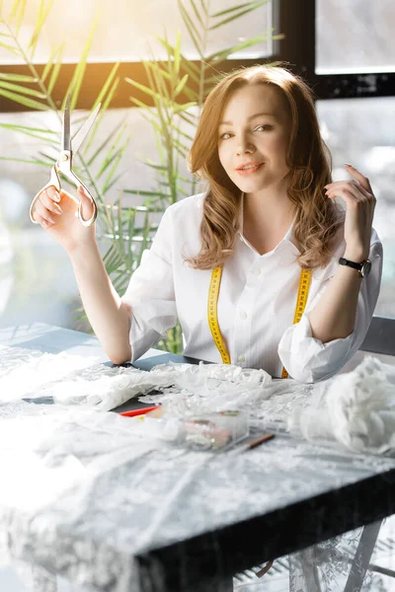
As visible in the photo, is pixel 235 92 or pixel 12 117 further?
pixel 12 117

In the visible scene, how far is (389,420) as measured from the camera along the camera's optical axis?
3.73ft

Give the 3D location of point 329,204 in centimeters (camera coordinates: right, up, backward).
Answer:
(31, 21, -204)

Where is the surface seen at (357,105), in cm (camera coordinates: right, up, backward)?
(69, 83, -377)

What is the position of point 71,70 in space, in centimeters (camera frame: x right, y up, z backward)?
(-47, 83, -323)

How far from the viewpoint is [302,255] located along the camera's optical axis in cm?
194

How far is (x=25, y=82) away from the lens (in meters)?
3.15

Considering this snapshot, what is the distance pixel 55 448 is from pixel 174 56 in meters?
2.28

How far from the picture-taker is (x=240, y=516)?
0.94m

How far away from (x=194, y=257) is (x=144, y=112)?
1.53 metres

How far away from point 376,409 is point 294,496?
20 centimetres

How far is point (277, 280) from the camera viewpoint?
1.95 meters

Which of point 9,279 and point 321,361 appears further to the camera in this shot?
point 9,279

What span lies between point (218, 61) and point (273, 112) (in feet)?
4.54

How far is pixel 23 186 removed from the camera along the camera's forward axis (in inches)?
129

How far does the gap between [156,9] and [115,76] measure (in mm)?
336

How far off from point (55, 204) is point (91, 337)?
0.39m

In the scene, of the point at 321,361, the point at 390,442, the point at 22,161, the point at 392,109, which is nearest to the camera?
the point at 390,442

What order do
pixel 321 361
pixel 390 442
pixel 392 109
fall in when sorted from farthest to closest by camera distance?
pixel 392 109
pixel 321 361
pixel 390 442

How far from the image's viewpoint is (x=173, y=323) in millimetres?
2133

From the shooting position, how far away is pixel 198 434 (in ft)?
3.92

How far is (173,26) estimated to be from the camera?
136 inches

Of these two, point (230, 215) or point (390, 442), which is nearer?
point (390, 442)
